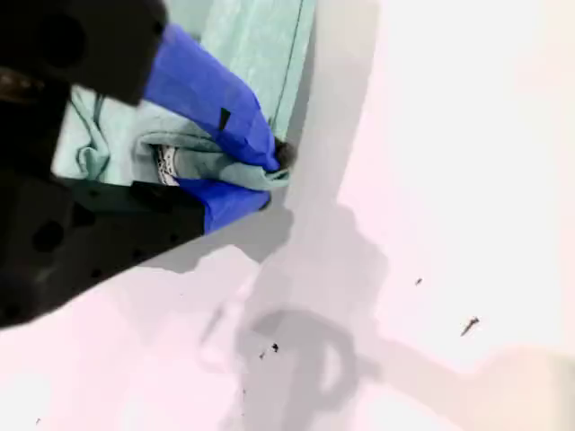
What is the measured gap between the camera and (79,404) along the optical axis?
0.231m

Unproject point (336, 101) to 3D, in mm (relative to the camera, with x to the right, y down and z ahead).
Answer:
(11, -43, 142)

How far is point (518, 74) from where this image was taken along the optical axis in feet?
0.363

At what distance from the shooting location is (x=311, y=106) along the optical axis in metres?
0.147

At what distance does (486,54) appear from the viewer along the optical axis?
0.379ft

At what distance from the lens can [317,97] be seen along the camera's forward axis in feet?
0.478

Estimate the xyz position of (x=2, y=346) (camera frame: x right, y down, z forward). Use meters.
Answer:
(-0.220, 0.110, 0.287)

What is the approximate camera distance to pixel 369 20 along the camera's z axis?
13.5 centimetres

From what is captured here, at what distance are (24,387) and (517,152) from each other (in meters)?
0.330

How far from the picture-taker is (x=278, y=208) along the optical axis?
0.155m

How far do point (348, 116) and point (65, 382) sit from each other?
0.245m

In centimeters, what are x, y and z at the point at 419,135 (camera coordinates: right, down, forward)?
(3.6, -2.6, 12.5)

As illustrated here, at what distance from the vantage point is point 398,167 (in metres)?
0.129

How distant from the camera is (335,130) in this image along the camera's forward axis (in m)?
0.142
